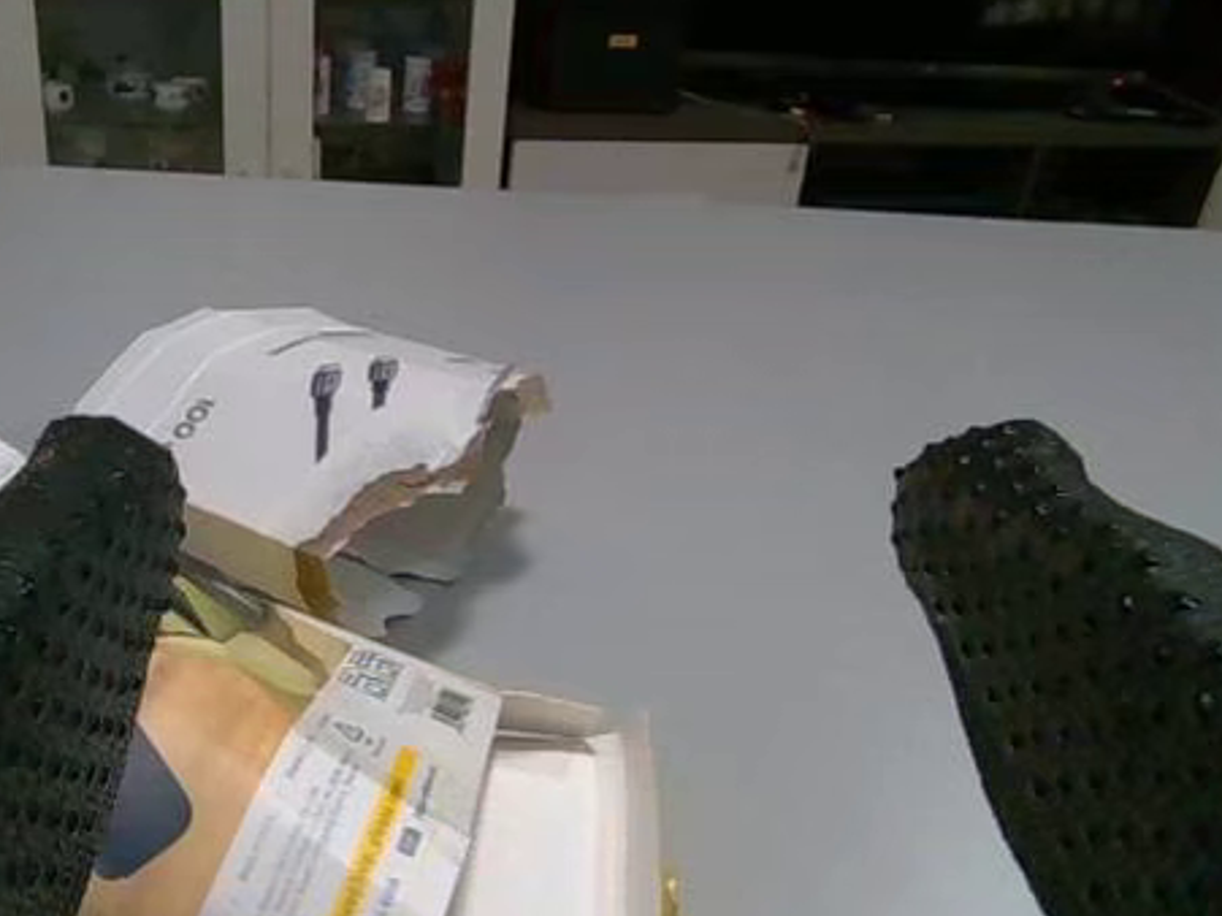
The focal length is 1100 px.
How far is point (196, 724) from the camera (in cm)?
17.0
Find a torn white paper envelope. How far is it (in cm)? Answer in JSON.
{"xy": [329, 440], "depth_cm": 26.5}
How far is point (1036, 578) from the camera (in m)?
0.083
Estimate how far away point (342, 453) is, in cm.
26.1
